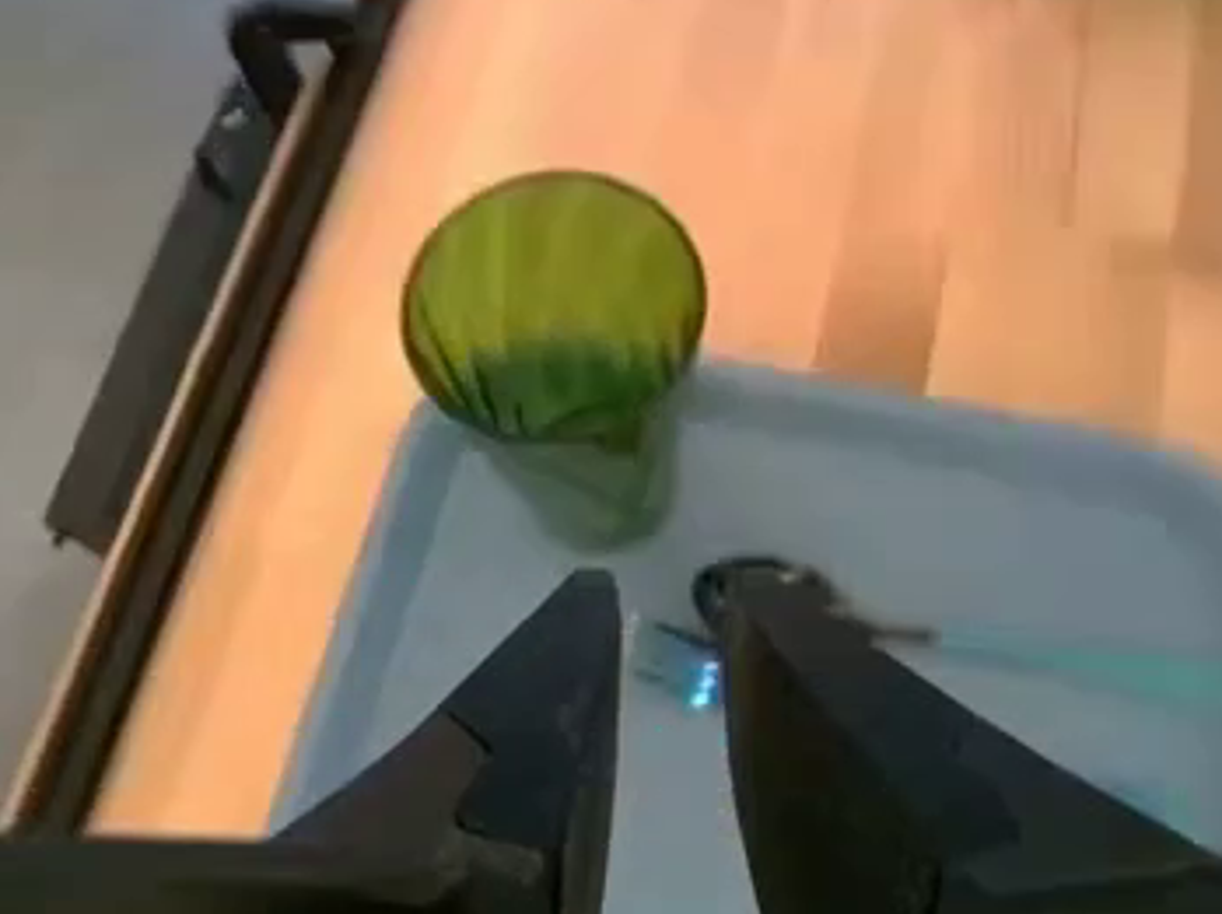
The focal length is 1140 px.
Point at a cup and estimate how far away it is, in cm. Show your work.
Pixel: (554, 292)
Edges: (479, 435), (691, 246)
Apparent size = √((691 − 479)² + (435 − 246)²) = 284 px
True size ≈ 9.5 cm
Depth = focal length × true size / apparent size = 1140 × 9.5 / 284 = 38.1 cm
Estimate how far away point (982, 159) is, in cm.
55.5
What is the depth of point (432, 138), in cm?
61.0
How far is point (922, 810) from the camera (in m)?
0.061
